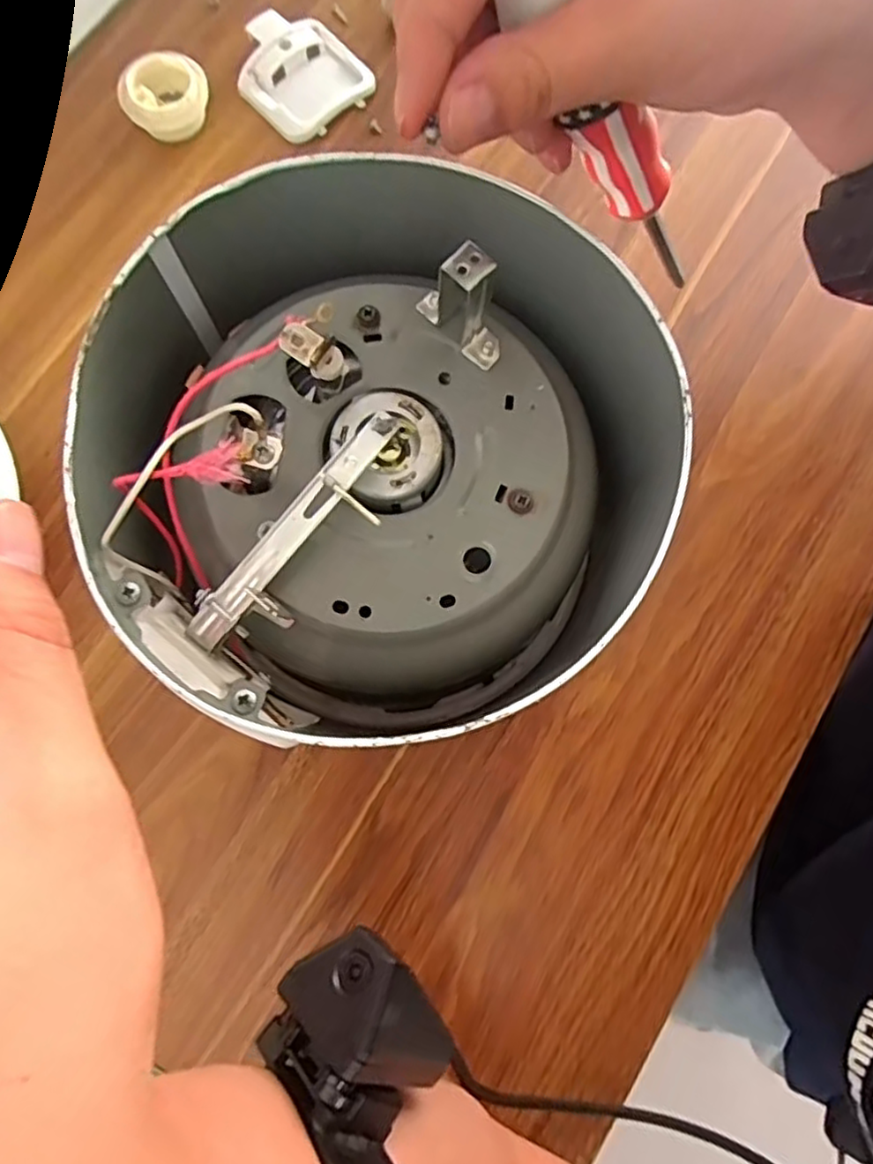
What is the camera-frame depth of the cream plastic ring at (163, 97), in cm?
43.2
